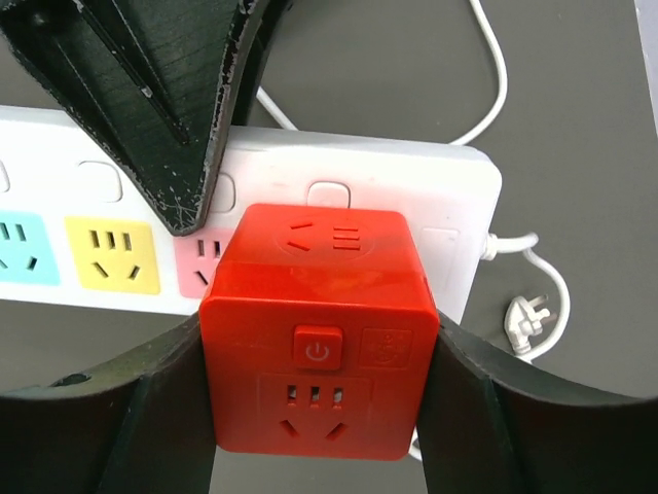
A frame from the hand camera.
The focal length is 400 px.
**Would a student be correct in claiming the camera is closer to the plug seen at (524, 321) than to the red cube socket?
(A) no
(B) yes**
A

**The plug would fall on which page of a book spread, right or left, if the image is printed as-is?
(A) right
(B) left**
A

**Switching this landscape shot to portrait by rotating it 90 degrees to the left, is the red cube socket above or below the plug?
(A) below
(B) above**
A

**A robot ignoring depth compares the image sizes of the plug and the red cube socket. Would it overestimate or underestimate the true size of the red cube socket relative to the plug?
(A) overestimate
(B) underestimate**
A

